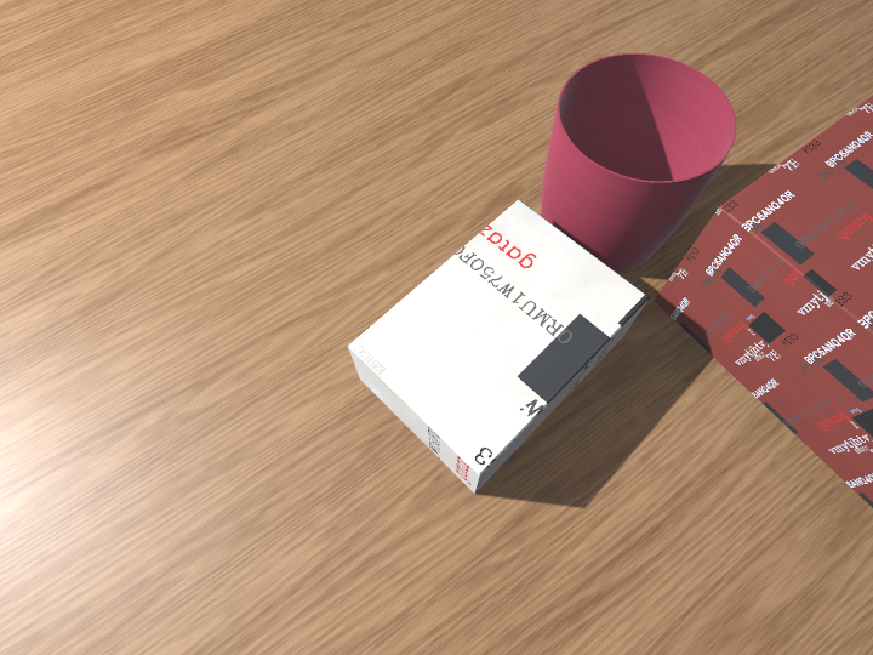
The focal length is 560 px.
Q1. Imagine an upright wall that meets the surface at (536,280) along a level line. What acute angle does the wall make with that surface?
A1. 90 deg

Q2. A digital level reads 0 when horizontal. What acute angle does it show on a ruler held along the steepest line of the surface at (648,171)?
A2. 83 deg

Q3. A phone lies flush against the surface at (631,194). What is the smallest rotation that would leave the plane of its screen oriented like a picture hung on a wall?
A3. 0 deg

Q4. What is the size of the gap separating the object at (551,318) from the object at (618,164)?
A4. 14 millimetres

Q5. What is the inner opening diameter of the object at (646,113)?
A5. 96 millimetres

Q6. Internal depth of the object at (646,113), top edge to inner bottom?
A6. 98 millimetres

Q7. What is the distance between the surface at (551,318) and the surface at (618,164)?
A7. 165 millimetres

